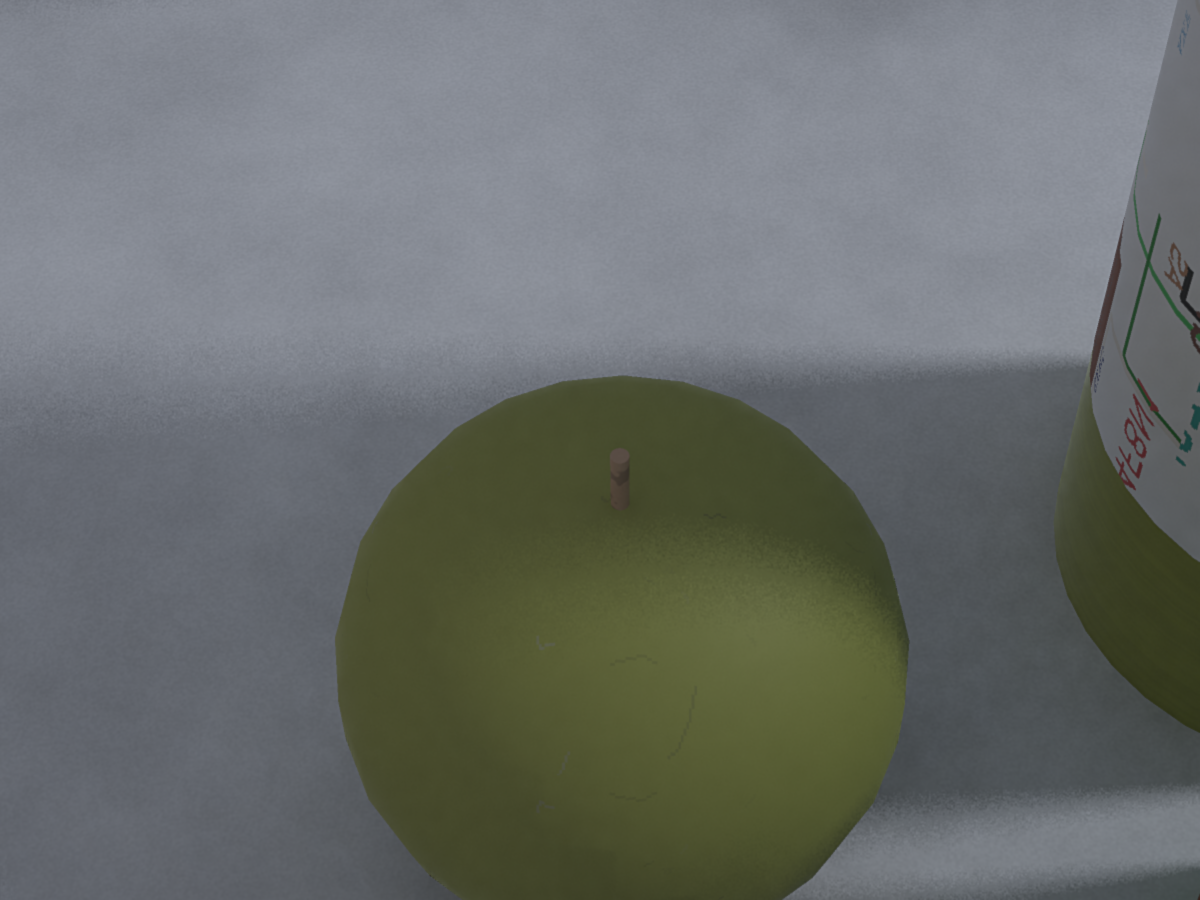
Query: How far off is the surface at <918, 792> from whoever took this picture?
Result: 35.9 centimetres.
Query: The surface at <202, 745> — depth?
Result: 36.6 centimetres.
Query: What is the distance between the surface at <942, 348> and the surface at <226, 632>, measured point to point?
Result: 14.0 centimetres.
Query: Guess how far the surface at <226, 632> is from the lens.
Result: 37.9 centimetres.
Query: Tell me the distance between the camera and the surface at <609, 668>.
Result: 29.0 centimetres.
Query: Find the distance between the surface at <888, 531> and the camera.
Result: 39.0 centimetres.
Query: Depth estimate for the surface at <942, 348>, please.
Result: 41.6 centimetres.
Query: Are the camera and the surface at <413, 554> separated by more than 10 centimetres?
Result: Yes.
